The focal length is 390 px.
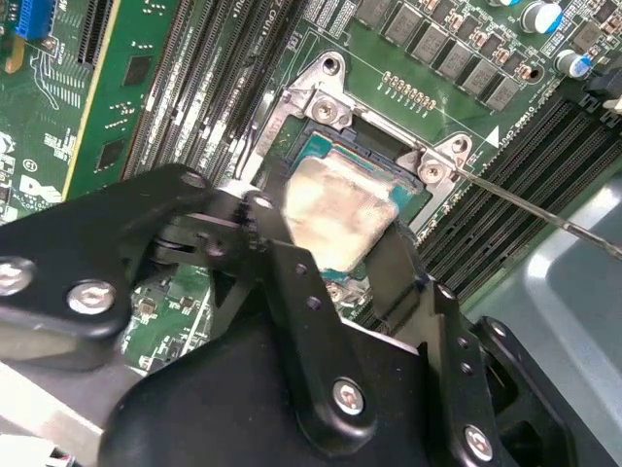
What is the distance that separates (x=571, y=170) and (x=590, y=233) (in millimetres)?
30

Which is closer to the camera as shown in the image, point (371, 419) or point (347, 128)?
point (371, 419)

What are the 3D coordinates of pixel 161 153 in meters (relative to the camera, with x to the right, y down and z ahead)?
(-0.054, -0.029, 0.142)

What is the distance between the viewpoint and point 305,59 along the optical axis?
0.414ft

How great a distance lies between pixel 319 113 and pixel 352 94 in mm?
14

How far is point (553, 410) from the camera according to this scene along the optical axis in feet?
0.291

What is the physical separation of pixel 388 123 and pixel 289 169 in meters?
0.038

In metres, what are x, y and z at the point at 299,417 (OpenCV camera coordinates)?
(-0.001, 0.030, 0.061)

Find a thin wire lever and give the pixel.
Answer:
(544, 217)

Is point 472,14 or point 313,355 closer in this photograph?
point 313,355

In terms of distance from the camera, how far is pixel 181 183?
0.101 metres

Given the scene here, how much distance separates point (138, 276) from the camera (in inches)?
3.55

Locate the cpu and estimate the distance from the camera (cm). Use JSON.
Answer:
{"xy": [335, 206], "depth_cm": 14.3}

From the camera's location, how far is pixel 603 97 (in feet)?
0.398

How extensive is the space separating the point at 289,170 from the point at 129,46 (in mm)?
62

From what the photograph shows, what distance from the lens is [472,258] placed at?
0.560ft

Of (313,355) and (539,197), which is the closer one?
(313,355)

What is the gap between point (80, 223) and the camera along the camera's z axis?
0.236ft

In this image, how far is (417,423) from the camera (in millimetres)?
72
